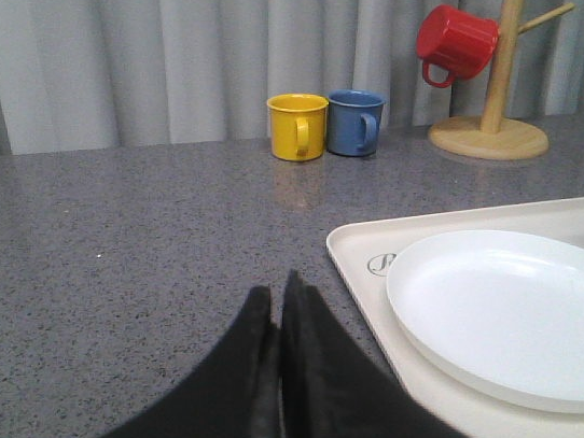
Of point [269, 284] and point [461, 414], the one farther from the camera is point [269, 284].
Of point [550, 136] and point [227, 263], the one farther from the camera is point [550, 136].
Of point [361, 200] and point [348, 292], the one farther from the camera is point [361, 200].
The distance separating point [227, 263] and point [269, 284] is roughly 5 cm.
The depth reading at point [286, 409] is 10 cm.
